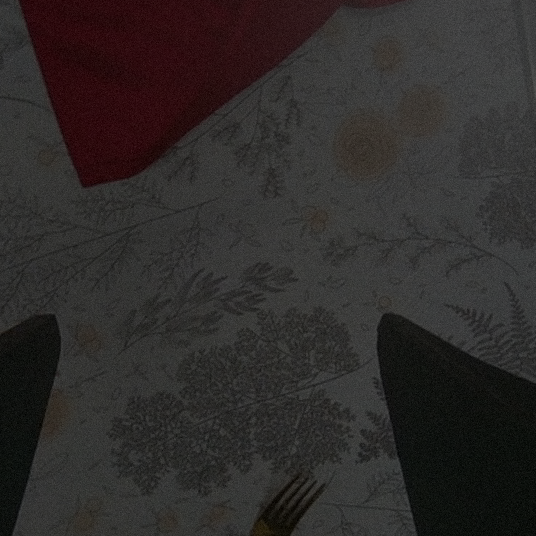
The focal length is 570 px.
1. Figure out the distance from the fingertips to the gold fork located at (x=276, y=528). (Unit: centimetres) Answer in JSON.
{"result_cm": 23.7}
